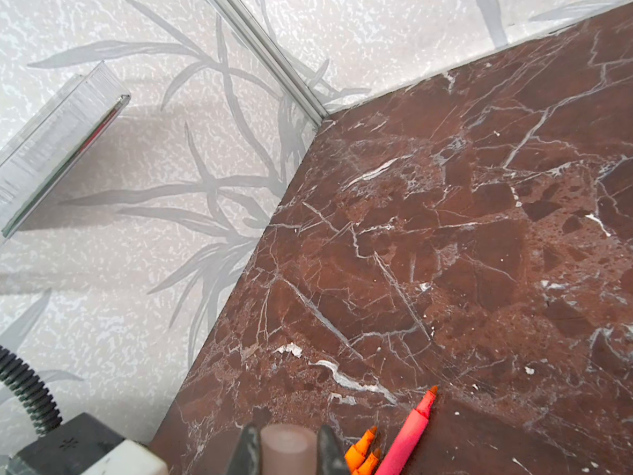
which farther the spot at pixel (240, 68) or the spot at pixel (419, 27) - The spot at pixel (240, 68)
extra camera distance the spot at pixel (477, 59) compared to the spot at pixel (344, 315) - 115 mm
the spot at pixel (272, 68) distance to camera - 775 mm
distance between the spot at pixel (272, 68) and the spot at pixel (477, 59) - 406 mm
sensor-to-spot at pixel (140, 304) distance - 615 mm
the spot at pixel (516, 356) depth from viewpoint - 311 mm
